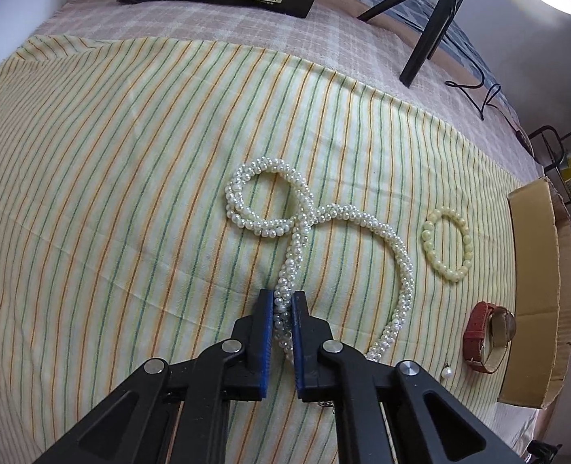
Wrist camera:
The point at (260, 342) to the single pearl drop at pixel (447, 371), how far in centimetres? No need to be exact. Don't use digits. fifteen centimetres
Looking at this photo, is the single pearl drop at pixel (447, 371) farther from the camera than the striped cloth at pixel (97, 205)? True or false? true
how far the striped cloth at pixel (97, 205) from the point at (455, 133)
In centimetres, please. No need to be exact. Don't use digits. thirty centimetres
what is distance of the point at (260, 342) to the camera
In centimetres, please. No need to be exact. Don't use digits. eight centimetres
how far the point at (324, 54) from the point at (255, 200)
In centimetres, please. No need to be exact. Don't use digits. sixteen centimetres
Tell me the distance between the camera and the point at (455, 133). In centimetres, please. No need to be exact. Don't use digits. twenty centimetres
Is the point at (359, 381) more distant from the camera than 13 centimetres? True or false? false
